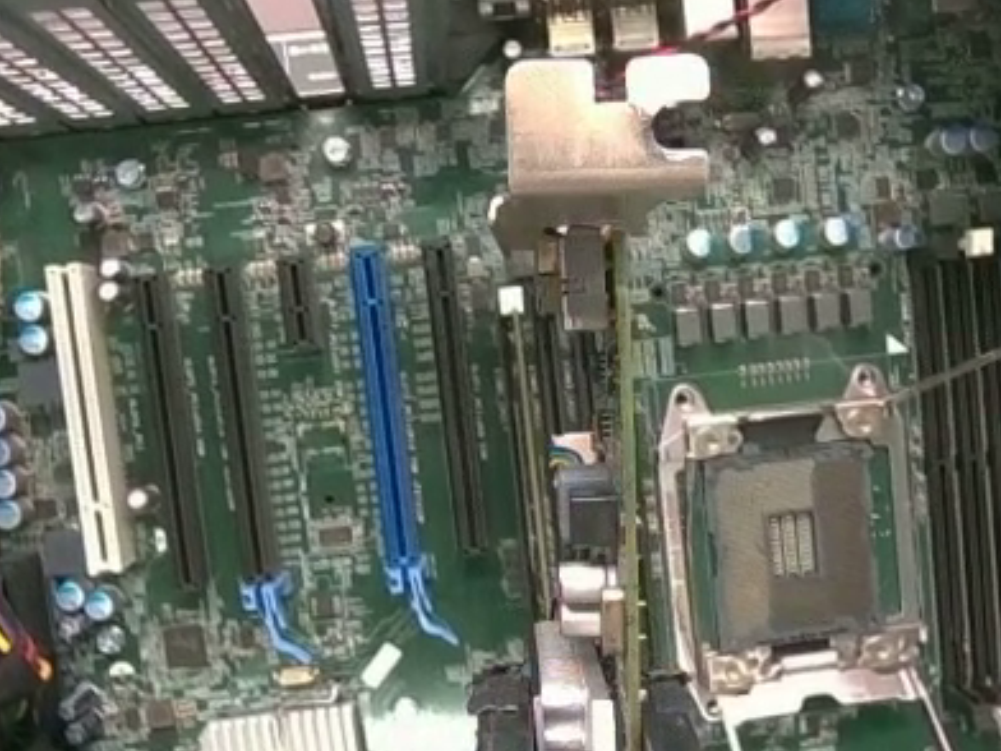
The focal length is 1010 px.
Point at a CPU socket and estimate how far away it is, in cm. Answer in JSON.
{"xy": [792, 586], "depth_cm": 30.2}
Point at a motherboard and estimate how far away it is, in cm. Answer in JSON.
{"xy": [315, 443], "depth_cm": 29.0}
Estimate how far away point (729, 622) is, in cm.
30.0
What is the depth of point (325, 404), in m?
0.29
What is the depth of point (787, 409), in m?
0.29
